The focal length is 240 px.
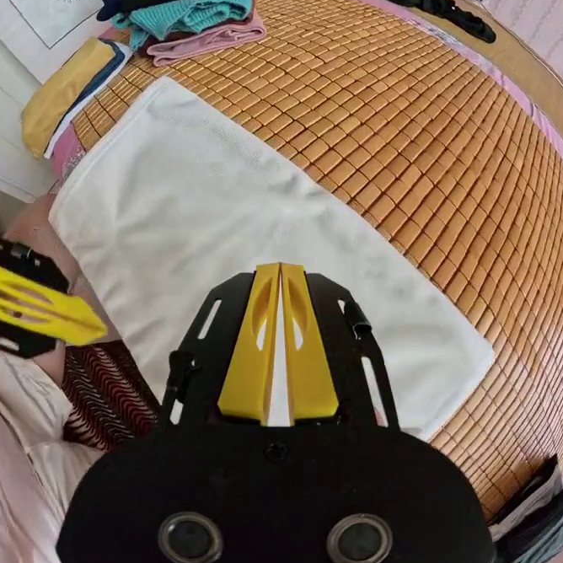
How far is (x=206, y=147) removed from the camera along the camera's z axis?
0.297 metres

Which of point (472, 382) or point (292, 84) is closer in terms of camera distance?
point (472, 382)

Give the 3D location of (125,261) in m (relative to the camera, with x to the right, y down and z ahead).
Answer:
(-0.218, -0.025, 0.287)

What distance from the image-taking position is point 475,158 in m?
0.293

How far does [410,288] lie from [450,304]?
0.211ft

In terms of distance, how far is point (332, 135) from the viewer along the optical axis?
0.992 feet

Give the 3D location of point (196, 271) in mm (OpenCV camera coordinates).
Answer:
(-103, -11, 277)

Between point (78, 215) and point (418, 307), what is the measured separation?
0.532 metres

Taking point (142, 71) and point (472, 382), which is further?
point (142, 71)

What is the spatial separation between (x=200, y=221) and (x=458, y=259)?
14.00 inches

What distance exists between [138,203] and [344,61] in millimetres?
451

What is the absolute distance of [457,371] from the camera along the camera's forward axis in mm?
252

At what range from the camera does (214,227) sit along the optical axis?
282 millimetres

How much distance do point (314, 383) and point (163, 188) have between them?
0.331 metres

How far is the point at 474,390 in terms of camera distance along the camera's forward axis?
0.250 meters

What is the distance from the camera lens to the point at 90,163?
30.8 centimetres

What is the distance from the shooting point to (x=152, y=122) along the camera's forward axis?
12.15 inches

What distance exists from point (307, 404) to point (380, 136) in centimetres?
38.3

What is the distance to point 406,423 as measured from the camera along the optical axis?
24.9cm

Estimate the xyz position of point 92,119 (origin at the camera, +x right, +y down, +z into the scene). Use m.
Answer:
(-0.402, -0.335, 0.325)
